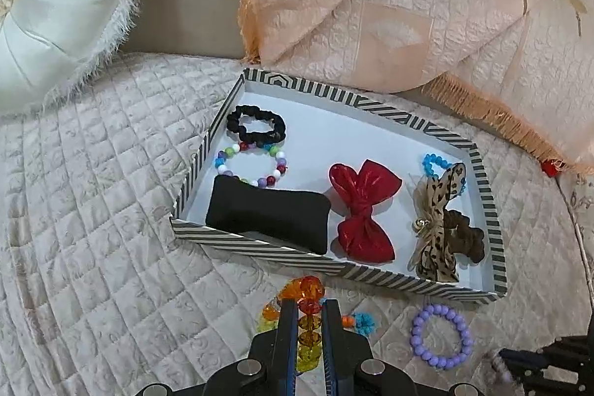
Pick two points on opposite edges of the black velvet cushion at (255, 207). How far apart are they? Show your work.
Real size ≈ 10.2 cm
Edges: (211, 197), (326, 225)
Size in the image = √((326 − 211)² + (225 − 197)²) = 118 px
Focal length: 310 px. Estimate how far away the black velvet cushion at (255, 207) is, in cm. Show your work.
Distance = focal length × real size / size in the image = 310 × 10.2 / 118 = 26.8 cm
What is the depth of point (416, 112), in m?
0.439
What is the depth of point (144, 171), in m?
0.280
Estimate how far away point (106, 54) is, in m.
0.273
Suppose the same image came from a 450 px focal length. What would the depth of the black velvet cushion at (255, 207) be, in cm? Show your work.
Distance = focal length × real size / size in the image = 450 × 10.2 / 118 = 38.9 cm
